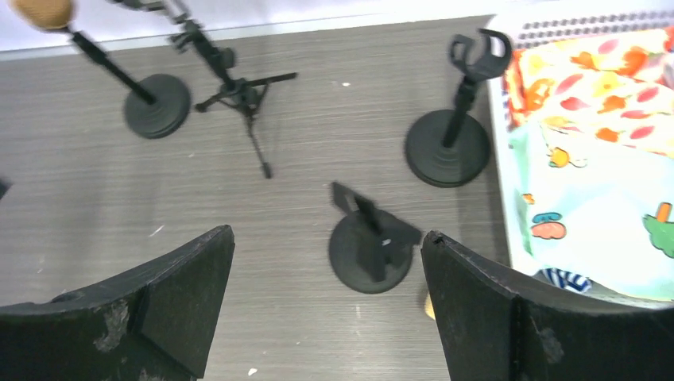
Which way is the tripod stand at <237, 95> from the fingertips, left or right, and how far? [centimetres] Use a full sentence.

The off-center distance of the tripod stand at <237, 95> from the gripper centerline is 11.9 centimetres to the left.

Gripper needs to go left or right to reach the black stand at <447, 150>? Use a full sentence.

With respect to the fingers, the black stand at <447, 150> is located on the right.

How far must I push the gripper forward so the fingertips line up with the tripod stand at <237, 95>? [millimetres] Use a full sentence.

The forward offset of the tripod stand at <237, 95> from the gripper's fingertips along the gripper's axis is 300 millimetres.

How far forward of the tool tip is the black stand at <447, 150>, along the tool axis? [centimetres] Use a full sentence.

Ignoring sideways offset, the black stand at <447, 150> is ahead of the fingertips along the gripper's pointing direction by 25.3 centimetres.

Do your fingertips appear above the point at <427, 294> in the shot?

Yes.

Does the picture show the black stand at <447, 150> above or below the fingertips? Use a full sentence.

The black stand at <447, 150> appears above the fingertips in the picture.

